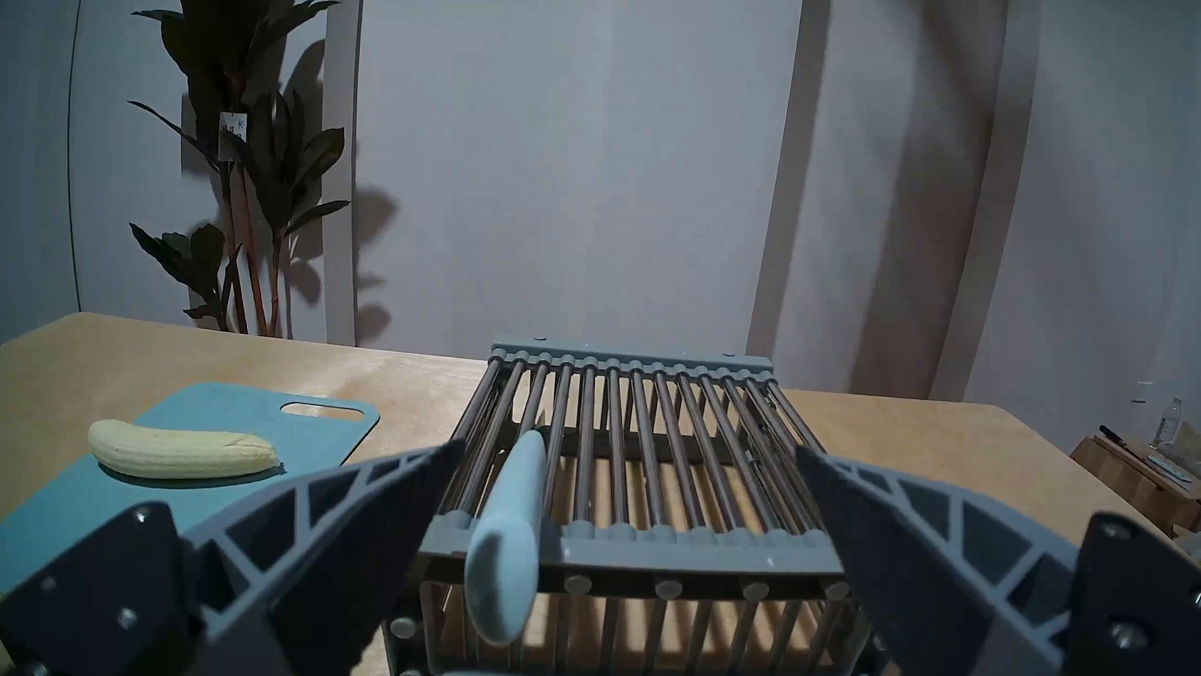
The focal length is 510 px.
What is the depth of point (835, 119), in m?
1.567
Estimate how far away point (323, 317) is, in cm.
150.8
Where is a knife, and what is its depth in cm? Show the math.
Position in the image: (506, 547)
Opposite edges: (472, 534), (539, 539)
Size in the image = √((539 - 472)² + (539 - 534)²) = 67 px
Actual size ≈ 1.8 cm
Depth = focal length × actual size / size in the image = 510 × 1.8 / 67 = 13.7 cm
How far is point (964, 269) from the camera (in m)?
1.673
